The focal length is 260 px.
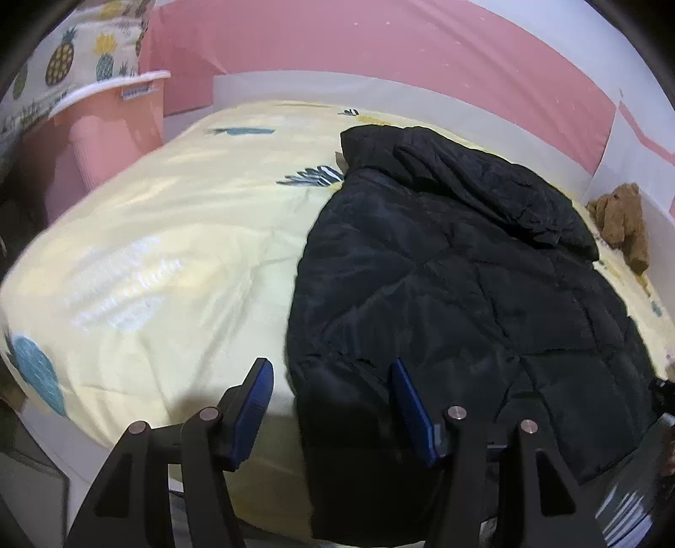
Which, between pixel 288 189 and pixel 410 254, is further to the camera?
pixel 288 189

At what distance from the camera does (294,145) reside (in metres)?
0.41

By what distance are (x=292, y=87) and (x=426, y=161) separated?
738 millimetres

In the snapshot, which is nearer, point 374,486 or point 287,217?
point 374,486

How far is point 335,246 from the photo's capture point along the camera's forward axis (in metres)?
0.15

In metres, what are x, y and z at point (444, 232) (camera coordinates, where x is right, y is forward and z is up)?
(0.090, 0.195, 0.051)

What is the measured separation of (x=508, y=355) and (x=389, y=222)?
0.12 meters

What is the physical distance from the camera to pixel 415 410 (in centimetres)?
7.7

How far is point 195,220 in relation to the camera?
7.59 inches

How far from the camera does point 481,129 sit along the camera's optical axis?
700 millimetres

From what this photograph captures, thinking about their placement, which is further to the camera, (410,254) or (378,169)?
(378,169)

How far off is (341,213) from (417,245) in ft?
0.19

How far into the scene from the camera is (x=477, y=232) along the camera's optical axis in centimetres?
20.9

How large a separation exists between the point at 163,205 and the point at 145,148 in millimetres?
492

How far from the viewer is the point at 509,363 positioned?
120 millimetres

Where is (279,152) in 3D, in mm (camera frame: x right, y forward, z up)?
(-89, 367, 229)

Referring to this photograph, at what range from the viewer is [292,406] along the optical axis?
0.358 feet

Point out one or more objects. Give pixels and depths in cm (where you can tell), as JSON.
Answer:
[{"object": "yellow bed", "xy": [160, 253], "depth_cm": 16.2}, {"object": "black padded jacket", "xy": [456, 295], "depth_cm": 14.4}, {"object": "brown teddy bear", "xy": [620, 228]}]
